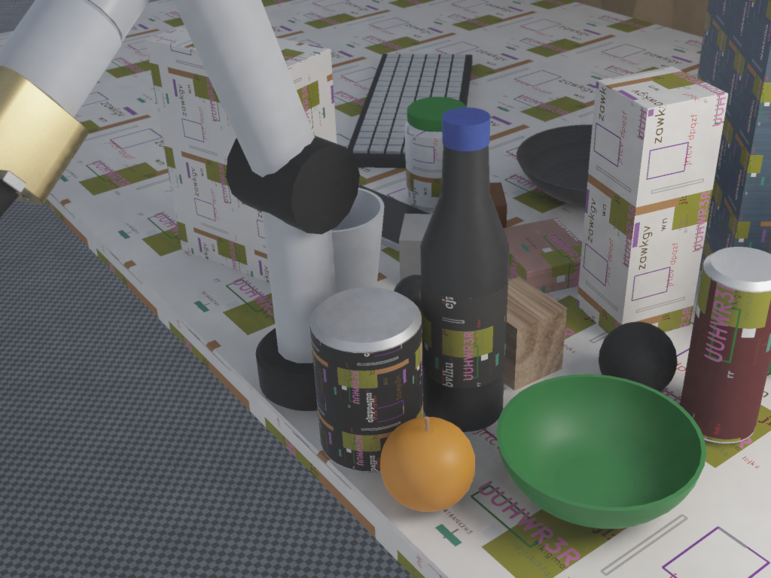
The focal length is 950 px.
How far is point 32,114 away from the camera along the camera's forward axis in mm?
488

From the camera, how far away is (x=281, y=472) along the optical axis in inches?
62.16

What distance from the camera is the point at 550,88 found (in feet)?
4.170

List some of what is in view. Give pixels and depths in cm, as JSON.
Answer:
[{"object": "can", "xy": [365, 372], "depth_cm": 60.7}]

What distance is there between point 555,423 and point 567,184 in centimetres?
41.0

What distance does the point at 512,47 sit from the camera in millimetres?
1422

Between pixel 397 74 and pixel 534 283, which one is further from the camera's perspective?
pixel 397 74

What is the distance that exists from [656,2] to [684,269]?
85.7cm

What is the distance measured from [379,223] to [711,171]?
0.257m

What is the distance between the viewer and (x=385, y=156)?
107.1cm

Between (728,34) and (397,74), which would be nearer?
(728,34)

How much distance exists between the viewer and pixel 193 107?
2.703ft

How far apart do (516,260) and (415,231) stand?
0.093 m

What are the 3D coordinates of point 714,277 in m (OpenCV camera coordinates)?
(0.212, -0.007, 0.611)

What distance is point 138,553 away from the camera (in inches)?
56.66

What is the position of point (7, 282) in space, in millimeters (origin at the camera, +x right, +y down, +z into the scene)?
(-844, -14, 2128)

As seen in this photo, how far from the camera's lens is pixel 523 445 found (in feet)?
2.135

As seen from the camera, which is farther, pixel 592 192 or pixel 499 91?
pixel 499 91
